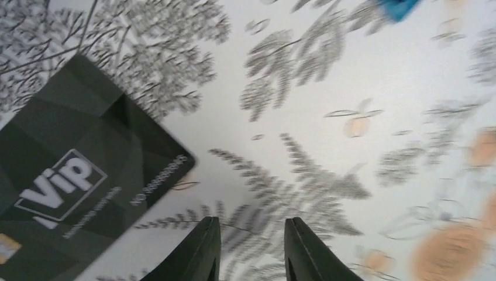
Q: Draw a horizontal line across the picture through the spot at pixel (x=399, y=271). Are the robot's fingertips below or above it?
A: above
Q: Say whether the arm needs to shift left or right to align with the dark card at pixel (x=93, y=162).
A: left
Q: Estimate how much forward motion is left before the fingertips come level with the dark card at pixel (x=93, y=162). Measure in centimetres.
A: 0.6 centimetres
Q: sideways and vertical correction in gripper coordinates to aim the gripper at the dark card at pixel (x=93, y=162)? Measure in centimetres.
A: 5.8 centimetres left; 2.6 centimetres up
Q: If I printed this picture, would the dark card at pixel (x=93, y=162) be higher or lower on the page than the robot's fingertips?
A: higher
